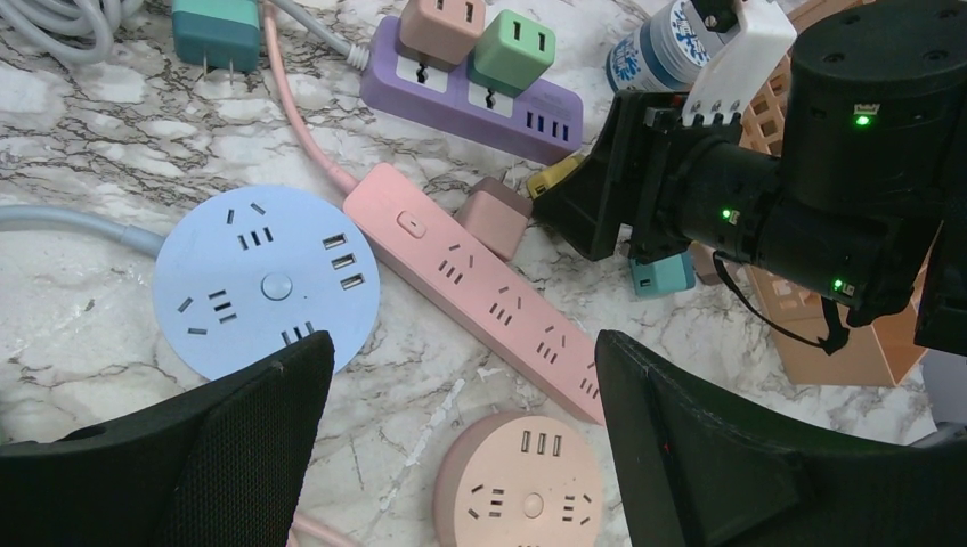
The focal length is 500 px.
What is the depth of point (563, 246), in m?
0.380
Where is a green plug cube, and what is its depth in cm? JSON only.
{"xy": [216, 25], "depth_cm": 25.8}
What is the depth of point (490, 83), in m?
0.327
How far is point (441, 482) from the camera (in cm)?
29.6
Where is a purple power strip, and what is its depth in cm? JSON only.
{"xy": [531, 124], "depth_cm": 34.6}
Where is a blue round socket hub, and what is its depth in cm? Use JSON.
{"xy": [267, 274], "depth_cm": 25.0}
